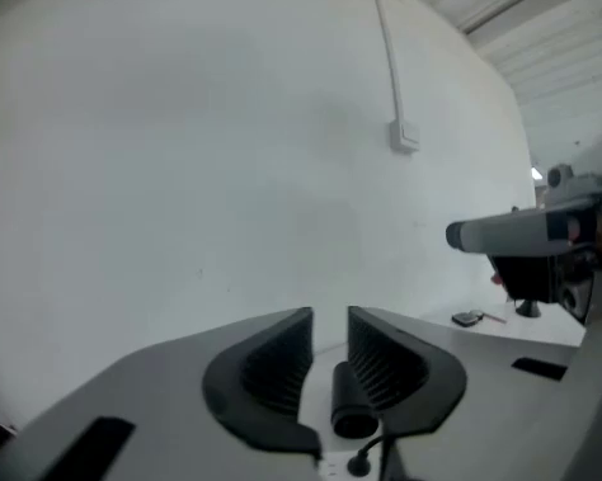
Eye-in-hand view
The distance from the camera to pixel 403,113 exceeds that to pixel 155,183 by 5 in.
